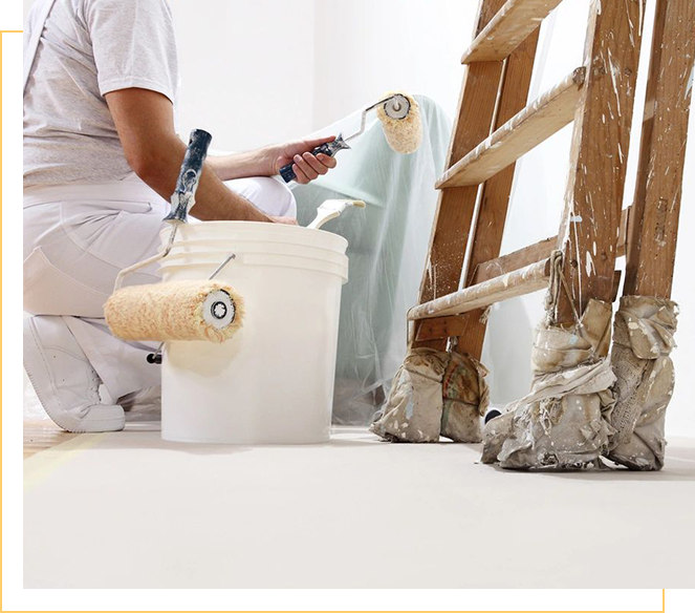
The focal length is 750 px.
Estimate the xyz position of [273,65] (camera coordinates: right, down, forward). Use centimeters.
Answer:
(-34, -108, 339)

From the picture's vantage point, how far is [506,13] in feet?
3.78

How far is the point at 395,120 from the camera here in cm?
141

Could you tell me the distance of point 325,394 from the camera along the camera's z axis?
49.2 inches

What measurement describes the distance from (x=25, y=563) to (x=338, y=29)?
10.2 feet

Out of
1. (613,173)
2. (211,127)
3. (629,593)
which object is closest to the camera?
(629,593)

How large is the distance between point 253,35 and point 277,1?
204mm

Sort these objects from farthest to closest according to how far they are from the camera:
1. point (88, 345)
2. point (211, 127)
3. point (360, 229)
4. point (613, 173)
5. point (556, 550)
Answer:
1. point (211, 127)
2. point (360, 229)
3. point (88, 345)
4. point (613, 173)
5. point (556, 550)

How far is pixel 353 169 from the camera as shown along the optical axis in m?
1.80

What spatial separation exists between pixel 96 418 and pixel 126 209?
41cm

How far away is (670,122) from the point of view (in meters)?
0.94

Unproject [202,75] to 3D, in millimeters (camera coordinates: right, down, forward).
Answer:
(-633, -1011, 3295)

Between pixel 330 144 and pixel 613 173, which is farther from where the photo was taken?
pixel 330 144

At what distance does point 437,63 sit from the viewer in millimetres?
2387

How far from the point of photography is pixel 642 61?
1.50 meters

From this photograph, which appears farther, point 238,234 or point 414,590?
point 238,234

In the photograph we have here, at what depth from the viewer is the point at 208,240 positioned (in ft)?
3.84

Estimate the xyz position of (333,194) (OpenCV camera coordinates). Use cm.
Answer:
(-3, -27, 181)

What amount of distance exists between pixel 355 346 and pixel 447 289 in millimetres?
410

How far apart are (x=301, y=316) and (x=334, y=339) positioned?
0.33 feet

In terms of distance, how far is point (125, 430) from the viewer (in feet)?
4.66

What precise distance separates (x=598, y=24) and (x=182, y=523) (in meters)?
0.75
